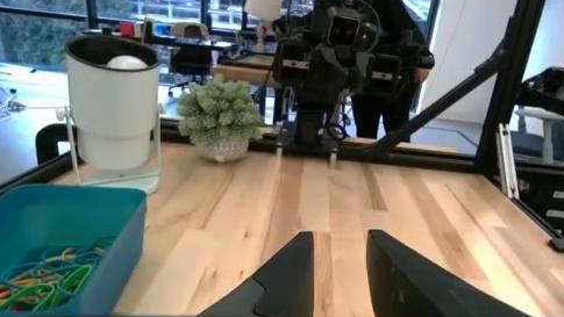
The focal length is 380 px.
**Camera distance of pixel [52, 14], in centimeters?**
405.3 cm

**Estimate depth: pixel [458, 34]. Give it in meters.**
3.844 m

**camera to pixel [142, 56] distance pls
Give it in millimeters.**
521 mm

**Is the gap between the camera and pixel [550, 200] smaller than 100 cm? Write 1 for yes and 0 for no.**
1

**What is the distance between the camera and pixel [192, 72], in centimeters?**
352.8 cm

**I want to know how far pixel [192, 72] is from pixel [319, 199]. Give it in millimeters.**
3193 mm

